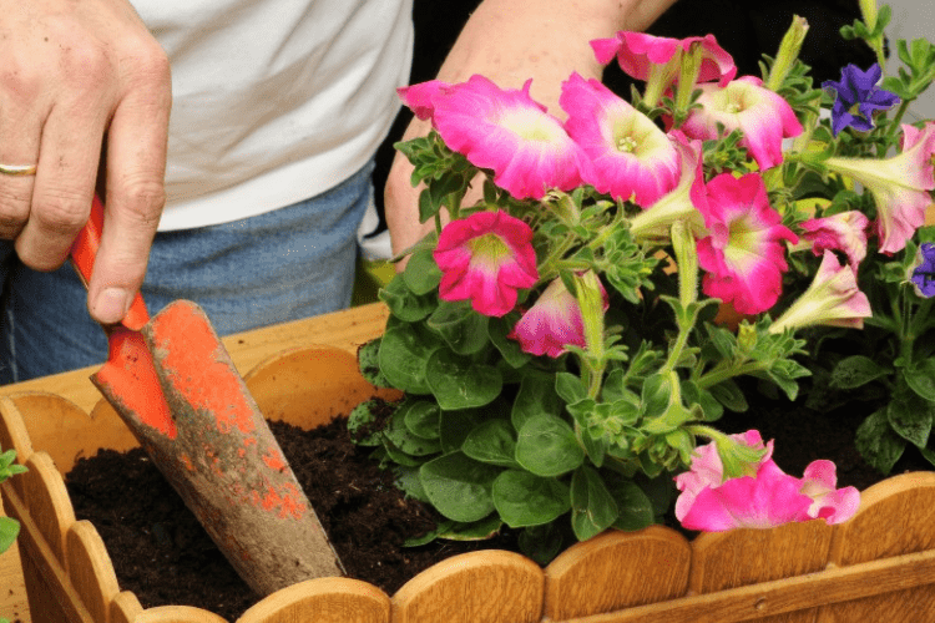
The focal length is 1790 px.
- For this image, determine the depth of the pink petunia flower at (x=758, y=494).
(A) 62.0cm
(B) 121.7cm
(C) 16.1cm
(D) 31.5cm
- A
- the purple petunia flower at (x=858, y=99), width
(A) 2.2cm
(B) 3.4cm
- B
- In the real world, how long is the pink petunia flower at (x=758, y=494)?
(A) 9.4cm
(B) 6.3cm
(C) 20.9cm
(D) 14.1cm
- B
